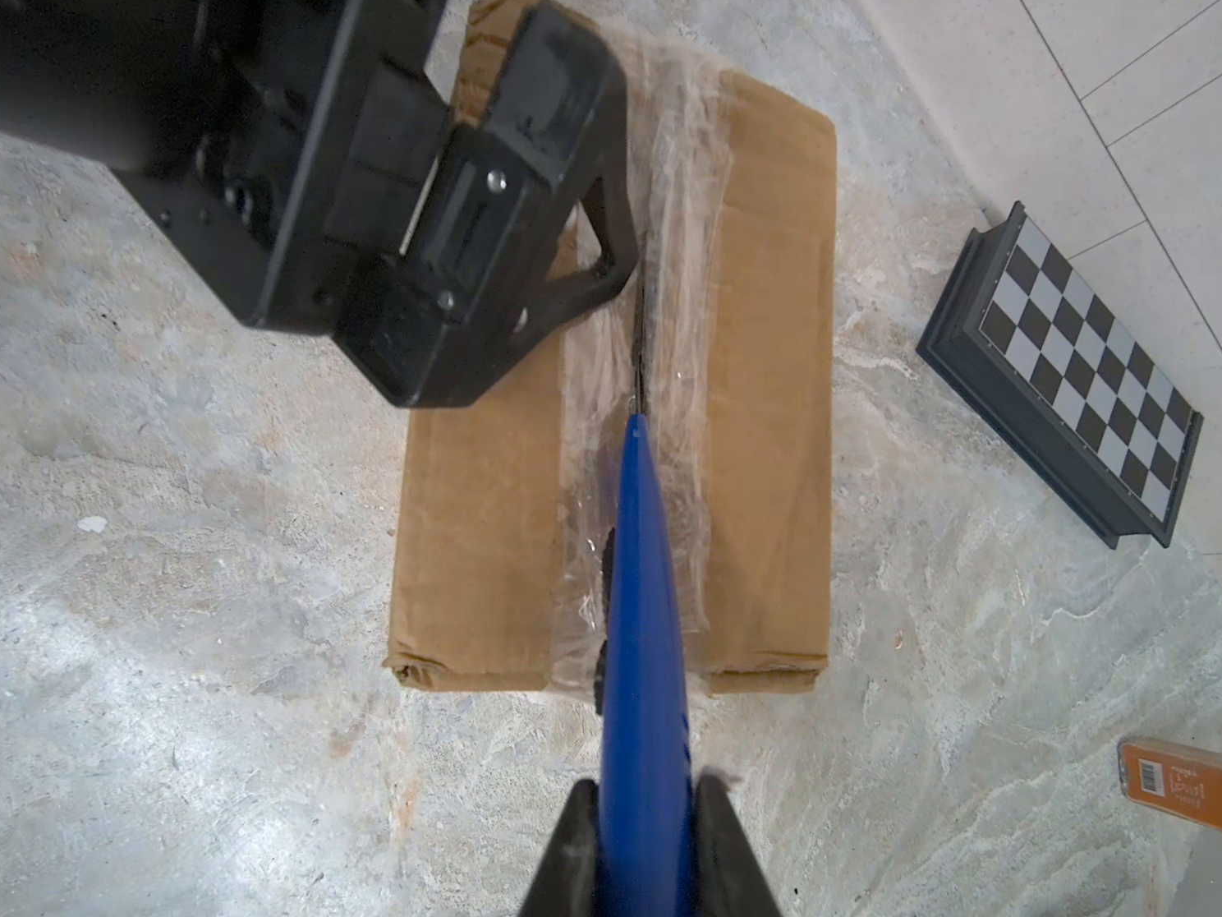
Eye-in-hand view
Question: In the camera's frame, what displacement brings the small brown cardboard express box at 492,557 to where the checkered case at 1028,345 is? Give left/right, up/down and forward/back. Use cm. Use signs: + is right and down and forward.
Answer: (32.3, -11.7, 25.9)

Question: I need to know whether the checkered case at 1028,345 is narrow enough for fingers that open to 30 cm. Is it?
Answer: Yes

